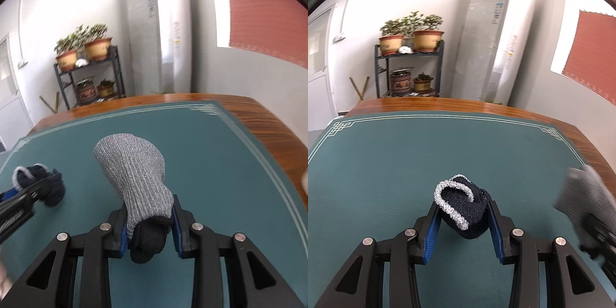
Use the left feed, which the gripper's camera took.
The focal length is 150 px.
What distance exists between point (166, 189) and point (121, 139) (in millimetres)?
61

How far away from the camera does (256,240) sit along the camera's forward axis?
125 millimetres

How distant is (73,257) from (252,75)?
76.6 cm

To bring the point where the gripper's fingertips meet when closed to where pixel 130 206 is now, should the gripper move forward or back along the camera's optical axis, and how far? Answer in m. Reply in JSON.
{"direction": "back", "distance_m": 0.035}

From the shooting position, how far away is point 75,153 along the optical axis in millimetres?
285

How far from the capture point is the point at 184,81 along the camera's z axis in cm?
109.1

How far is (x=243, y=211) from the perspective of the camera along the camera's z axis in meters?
0.16

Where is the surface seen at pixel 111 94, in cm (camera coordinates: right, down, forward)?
(-41.3, -59.6, 131.3)

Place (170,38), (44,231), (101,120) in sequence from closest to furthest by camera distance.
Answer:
(44,231)
(101,120)
(170,38)

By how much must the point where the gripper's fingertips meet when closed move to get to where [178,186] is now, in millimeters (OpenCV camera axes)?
(38, 3, 78)

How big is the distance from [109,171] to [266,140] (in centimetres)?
35.5

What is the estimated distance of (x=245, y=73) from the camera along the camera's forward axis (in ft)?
1.72

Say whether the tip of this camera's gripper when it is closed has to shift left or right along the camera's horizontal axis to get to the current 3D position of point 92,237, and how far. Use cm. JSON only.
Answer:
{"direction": "left", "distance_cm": 3.1}

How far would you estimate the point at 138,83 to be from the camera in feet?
4.05

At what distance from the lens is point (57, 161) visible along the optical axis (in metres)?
0.27

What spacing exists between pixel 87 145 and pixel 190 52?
3.716ft

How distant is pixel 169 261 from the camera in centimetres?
12.6

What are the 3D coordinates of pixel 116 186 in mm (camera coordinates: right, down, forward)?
(-30, 25, 111)

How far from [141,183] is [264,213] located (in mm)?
186

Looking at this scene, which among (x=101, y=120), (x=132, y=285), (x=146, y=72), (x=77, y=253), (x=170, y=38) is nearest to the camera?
(x=77, y=253)

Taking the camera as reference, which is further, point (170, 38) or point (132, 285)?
point (170, 38)

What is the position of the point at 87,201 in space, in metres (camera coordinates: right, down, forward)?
(-0.099, 0.070, 0.194)

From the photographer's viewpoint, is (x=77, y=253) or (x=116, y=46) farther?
(x=116, y=46)

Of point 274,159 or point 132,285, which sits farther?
point 274,159

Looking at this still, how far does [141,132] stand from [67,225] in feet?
0.78

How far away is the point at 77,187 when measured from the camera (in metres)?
0.21

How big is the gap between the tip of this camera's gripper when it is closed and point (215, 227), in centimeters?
9.4
